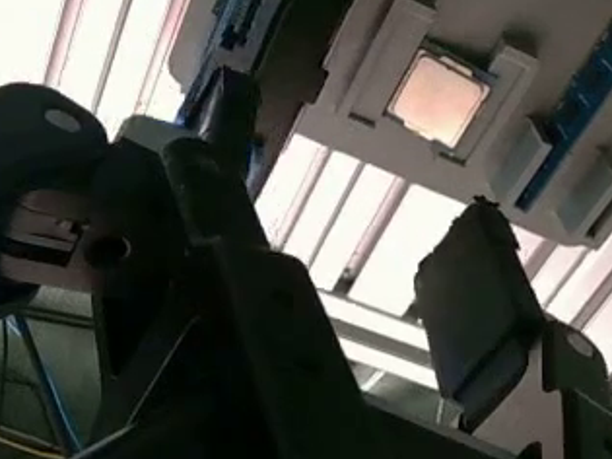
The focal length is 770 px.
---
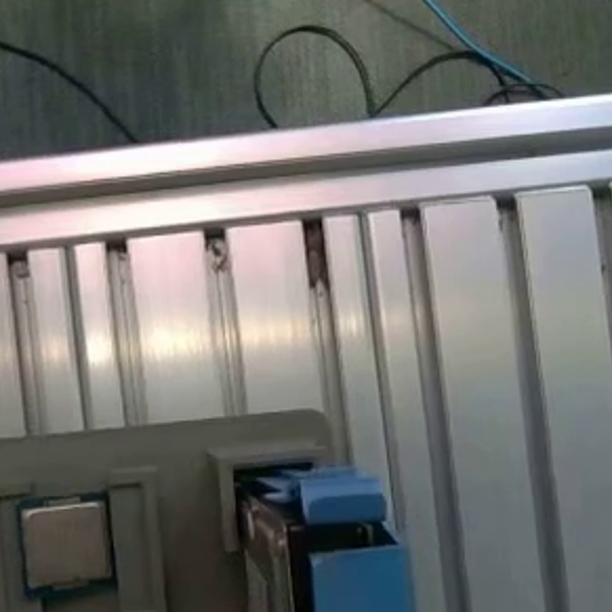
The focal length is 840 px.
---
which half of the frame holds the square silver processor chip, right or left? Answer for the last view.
left
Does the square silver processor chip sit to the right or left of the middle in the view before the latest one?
right
